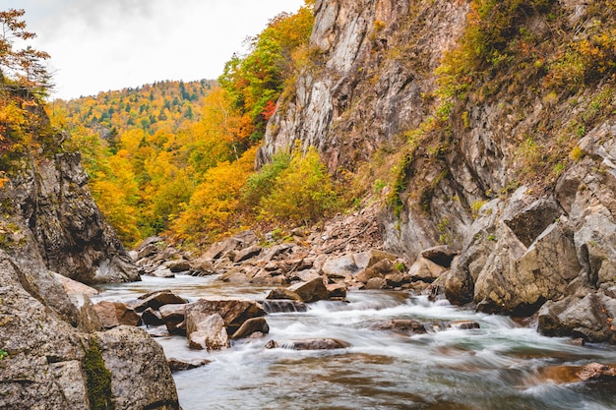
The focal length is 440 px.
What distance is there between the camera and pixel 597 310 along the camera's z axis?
7129 millimetres

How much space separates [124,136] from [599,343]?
73991 millimetres

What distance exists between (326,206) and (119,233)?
54.3ft

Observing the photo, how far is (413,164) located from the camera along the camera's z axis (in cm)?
1667

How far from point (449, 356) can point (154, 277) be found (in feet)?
58.0

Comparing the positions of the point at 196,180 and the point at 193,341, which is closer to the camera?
the point at 193,341

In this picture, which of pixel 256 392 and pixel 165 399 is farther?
pixel 256 392

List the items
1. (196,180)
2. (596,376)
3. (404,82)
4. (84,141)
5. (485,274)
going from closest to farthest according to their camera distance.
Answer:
(596,376) < (485,274) < (404,82) < (84,141) < (196,180)

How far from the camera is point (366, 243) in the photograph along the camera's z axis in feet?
60.8

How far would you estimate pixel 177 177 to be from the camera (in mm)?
42625

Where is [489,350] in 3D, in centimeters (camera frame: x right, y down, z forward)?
(314, 252, 766)

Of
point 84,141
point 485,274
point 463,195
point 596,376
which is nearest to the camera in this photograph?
point 596,376

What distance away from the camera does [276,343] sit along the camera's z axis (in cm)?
809

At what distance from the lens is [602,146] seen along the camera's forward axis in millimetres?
7969

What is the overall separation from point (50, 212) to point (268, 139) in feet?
65.7

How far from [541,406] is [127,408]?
4740 millimetres

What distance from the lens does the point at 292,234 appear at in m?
22.8

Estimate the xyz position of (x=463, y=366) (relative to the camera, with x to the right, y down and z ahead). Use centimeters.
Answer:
(246, 254, 697)

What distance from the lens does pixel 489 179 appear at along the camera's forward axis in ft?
41.8

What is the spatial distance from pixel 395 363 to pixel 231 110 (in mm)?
37797

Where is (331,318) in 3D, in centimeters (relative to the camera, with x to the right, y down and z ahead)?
(56, 275, 1077)

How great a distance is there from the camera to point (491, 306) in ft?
31.8

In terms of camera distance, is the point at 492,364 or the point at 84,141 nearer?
the point at 492,364
